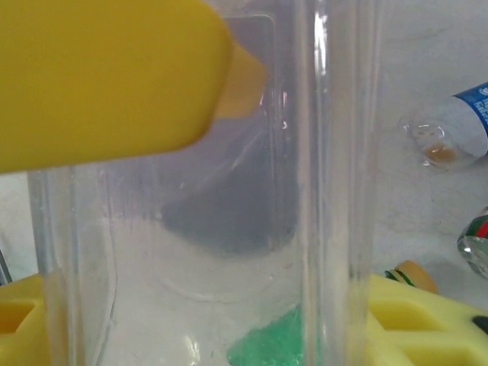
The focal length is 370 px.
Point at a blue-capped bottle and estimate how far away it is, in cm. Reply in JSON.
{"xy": [455, 131], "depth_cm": 30.4}
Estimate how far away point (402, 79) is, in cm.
41.2
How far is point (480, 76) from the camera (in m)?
0.373
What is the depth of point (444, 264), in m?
0.294
